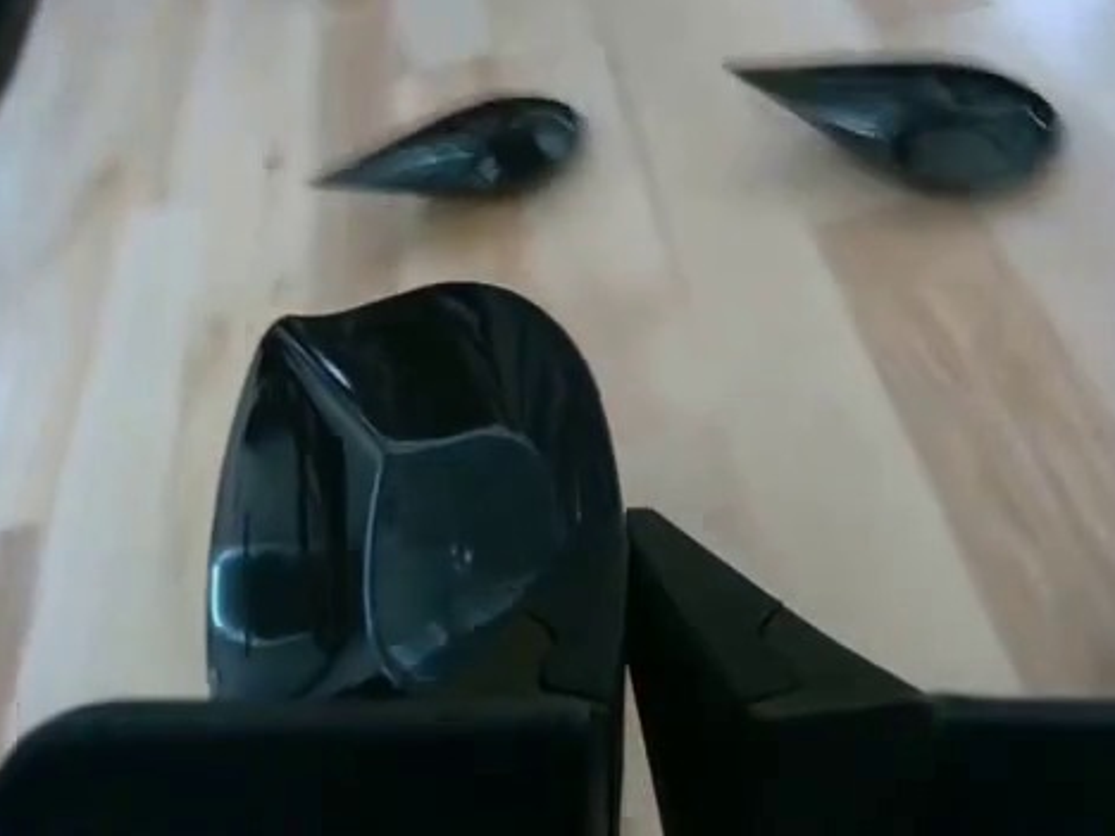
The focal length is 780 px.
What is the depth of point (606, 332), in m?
0.242
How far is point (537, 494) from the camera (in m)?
0.136
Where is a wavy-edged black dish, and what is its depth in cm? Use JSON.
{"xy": [939, 122], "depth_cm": 23.5}
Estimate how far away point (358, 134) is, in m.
0.328
